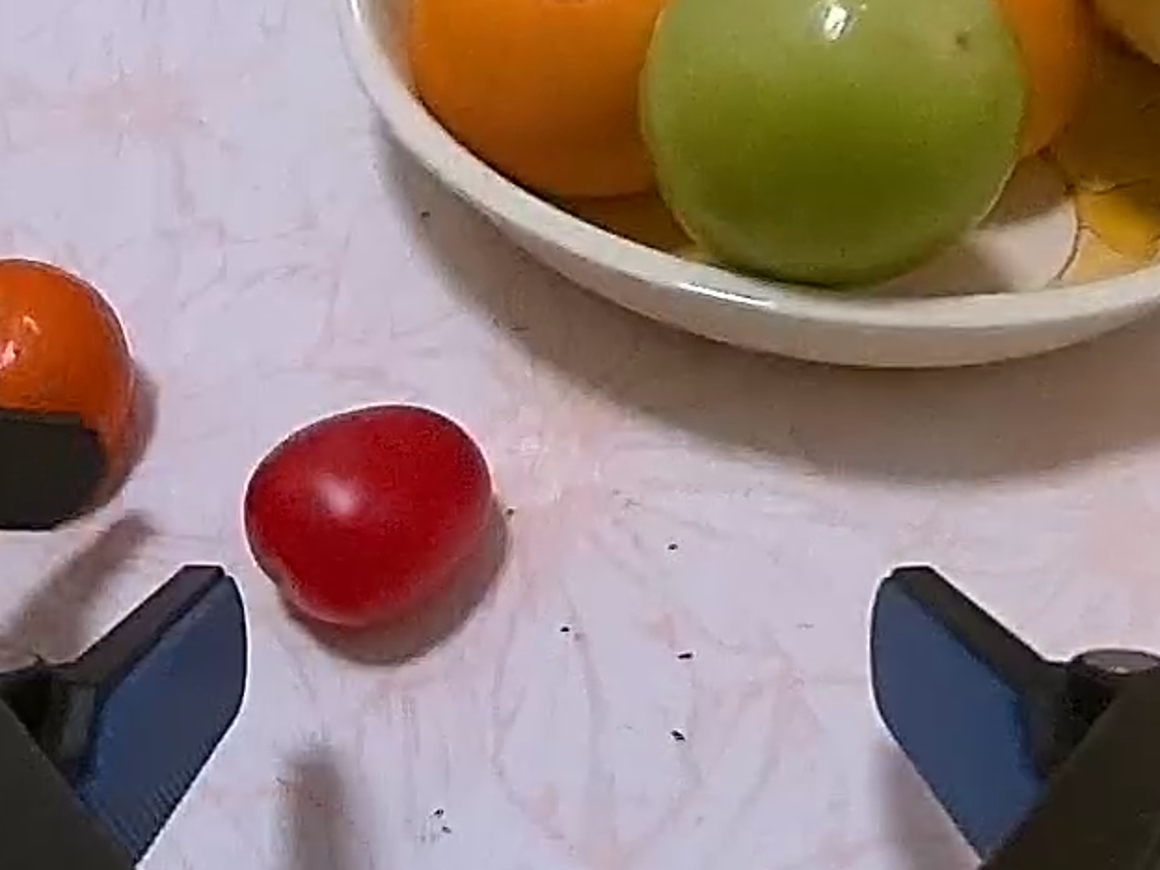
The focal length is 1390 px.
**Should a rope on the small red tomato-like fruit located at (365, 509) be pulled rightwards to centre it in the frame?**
yes

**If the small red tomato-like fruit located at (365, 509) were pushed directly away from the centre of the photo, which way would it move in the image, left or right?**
left

